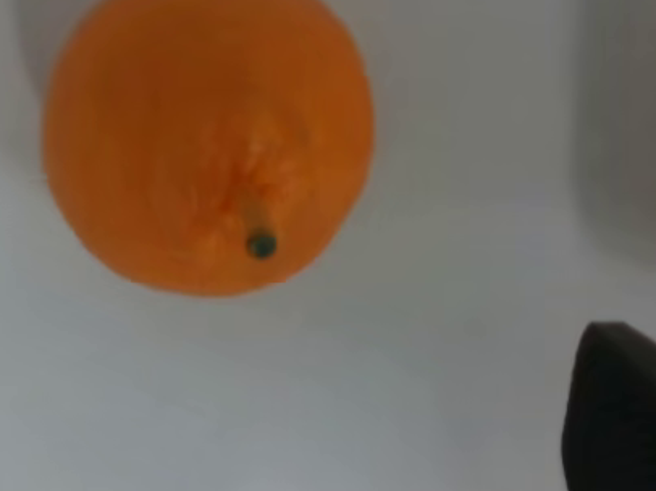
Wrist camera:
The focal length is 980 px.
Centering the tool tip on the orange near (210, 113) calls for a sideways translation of 1 cm left.
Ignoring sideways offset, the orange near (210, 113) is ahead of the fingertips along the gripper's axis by 9 cm.
